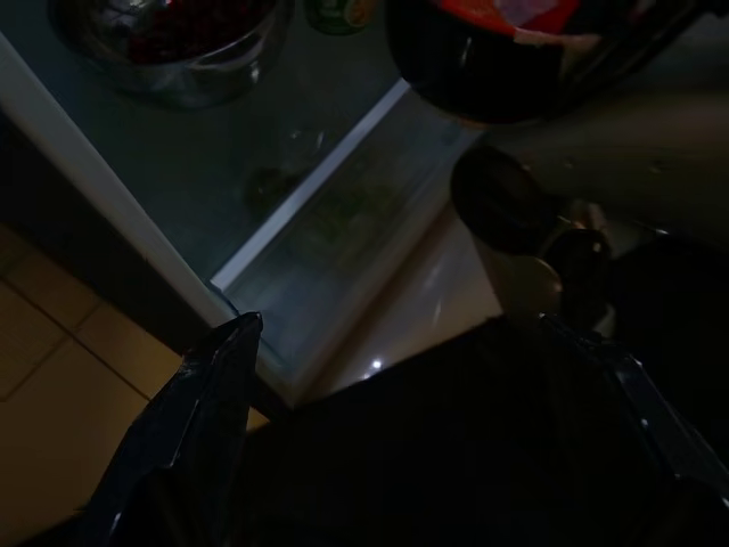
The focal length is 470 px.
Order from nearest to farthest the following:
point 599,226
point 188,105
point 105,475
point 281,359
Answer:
1. point 105,475
2. point 599,226
3. point 188,105
4. point 281,359

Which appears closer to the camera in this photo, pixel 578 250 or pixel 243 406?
pixel 243 406

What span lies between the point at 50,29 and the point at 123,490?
0.415 m

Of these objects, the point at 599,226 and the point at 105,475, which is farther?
the point at 599,226

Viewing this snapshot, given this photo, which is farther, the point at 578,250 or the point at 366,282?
the point at 366,282

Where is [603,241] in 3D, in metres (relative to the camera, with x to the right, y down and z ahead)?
(0.145, -0.020, 0.285)

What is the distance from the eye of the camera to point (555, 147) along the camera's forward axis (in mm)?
280

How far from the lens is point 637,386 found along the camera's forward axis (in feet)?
0.252

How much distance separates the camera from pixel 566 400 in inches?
3.80

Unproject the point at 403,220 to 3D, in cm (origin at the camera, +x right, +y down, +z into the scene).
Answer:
(4.7, -7.1, 62.0)

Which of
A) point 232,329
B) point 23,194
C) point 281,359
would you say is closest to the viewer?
point 232,329

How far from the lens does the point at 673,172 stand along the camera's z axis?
220mm

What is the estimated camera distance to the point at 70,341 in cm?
79.0

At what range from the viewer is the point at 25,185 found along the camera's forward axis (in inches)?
6.75

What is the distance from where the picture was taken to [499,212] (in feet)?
1.070

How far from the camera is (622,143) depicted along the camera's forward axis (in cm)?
23.6

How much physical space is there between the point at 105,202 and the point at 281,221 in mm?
322

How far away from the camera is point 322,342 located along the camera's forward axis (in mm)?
597

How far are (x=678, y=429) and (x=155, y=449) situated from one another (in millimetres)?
79

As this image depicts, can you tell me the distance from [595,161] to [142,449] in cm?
26.7

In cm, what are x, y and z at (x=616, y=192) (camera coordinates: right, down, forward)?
(14.2, -4.7, 26.3)

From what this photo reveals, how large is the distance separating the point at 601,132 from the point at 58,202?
0.258 m

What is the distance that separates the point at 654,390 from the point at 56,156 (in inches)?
7.59
